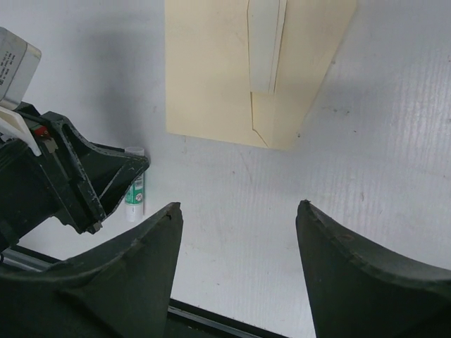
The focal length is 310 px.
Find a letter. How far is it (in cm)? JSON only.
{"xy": [265, 43], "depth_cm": 24.7}
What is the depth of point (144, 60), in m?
0.300
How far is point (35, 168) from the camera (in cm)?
20.8
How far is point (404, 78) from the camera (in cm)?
21.8
